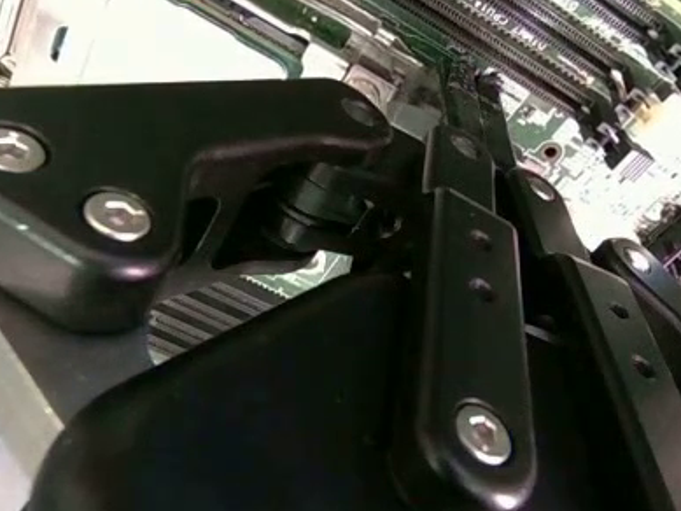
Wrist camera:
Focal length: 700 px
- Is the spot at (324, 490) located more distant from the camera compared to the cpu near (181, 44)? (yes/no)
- No.
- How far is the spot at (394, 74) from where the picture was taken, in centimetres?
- About 15.0 centimetres.
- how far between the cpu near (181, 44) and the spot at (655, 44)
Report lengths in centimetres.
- Estimated: 9.7 centimetres.
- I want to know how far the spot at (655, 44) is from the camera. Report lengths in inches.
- About 5.2 inches from the camera.
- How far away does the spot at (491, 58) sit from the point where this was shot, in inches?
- Approximately 5.7 inches.
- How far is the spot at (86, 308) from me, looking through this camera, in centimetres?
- It's 7.4 centimetres away.
